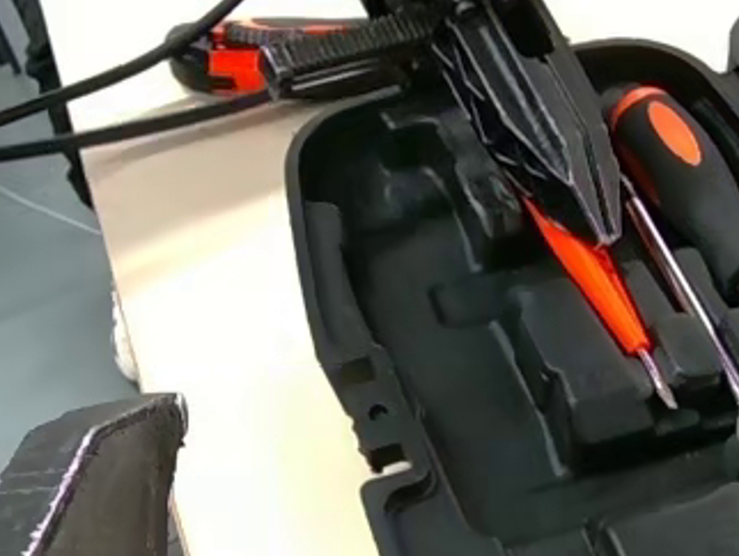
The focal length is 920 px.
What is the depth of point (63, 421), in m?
0.081
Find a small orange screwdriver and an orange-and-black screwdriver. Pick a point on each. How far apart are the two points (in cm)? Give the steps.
Small orange screwdriver: pixel (590, 269), depth ≈ 24.2 cm
Orange-and-black screwdriver: pixel (673, 159), depth ≈ 26.4 cm
Gap in the image plane ≈ 4.5 cm
Depth gap = 26.4 − 24.2 = 2.2 cm
Straight-line distance = √(gap in the image plane² + depth gap²) = √(4.5² + 2.2²) = 5.0 cm
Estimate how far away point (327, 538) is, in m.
0.222
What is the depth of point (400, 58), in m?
0.309
